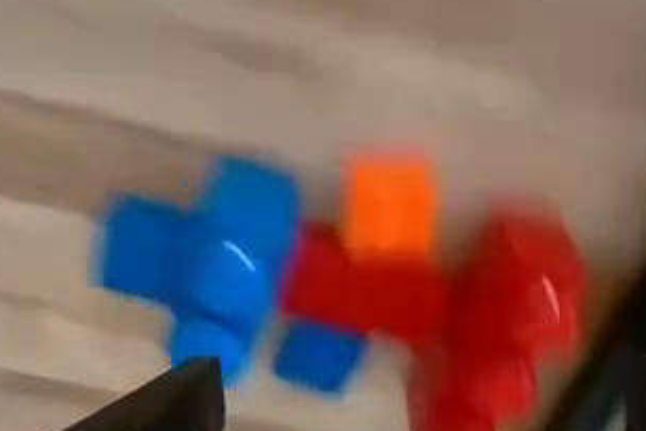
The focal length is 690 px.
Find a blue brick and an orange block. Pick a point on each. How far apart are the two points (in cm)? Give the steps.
Blue brick: at (321, 351), depth ≈ 27.7 cm
Orange block: at (387, 229), depth ≈ 25.0 cm
Gap in the image plane ≈ 5.4 cm
Depth gap = 27.7 - 25.0 = 2.7 cm
Distance = √(gap in the image plane² + depth gap²) = √(5.4² + 2.7²) = 6.0 cm
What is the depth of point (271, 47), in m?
0.232
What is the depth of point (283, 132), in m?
0.249
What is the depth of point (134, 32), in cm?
22.8
